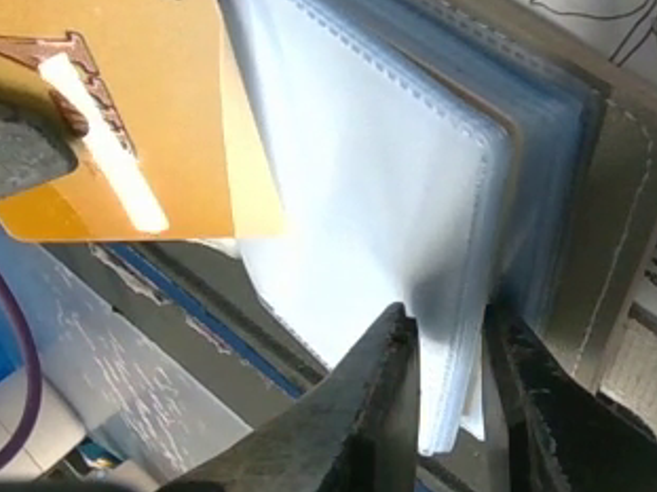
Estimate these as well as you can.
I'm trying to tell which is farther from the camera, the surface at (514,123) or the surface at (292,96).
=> the surface at (292,96)
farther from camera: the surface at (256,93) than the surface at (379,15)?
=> yes
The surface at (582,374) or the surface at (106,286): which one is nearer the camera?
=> the surface at (582,374)
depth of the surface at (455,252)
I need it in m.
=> 0.128 meters
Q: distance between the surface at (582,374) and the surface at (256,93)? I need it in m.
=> 0.069 meters
